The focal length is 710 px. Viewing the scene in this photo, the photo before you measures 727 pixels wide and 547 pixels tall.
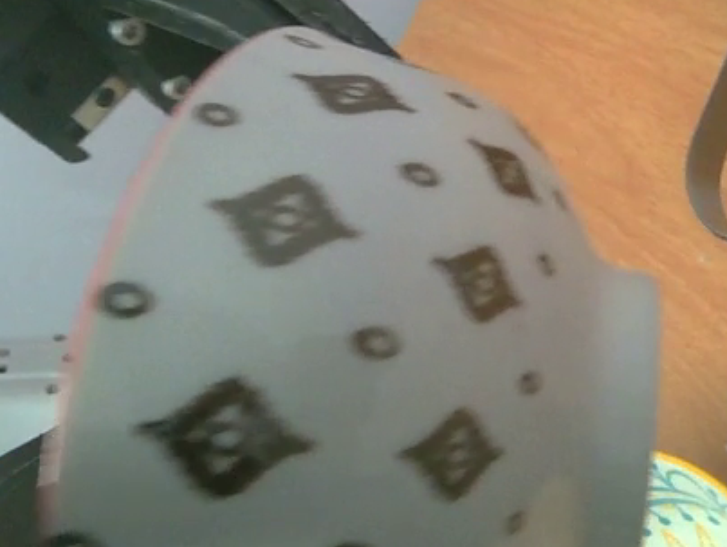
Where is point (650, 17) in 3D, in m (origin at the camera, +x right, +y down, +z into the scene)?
(0.146, -0.130, 0.339)

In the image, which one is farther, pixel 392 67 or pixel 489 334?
pixel 392 67

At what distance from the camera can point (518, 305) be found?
0.07 meters

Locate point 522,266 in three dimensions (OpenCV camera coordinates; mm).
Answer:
(17, -1, 76)

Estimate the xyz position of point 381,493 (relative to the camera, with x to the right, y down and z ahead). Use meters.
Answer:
(0.002, 0.019, 0.064)

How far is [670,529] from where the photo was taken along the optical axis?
25.8 centimetres

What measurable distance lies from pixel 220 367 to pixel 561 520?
0.04 m

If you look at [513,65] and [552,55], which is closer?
[552,55]

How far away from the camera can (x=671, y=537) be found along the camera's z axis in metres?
0.26

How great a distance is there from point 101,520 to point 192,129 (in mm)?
37

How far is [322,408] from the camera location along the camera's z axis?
62mm

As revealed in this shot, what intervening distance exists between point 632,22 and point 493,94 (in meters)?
0.11

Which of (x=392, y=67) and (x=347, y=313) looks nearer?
(x=347, y=313)

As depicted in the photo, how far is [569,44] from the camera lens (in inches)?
15.37

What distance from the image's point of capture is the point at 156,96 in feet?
0.58

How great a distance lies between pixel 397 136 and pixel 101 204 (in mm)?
610

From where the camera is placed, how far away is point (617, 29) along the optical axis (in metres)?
0.36

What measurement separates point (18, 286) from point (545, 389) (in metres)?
0.66

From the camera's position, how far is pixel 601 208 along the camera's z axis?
0.34 metres

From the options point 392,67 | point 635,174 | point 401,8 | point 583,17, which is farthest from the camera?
point 401,8

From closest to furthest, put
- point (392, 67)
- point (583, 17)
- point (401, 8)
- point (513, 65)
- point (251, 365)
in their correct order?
1. point (251, 365)
2. point (392, 67)
3. point (583, 17)
4. point (513, 65)
5. point (401, 8)

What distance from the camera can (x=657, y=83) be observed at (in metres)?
0.33

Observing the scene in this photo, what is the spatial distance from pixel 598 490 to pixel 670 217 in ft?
0.84
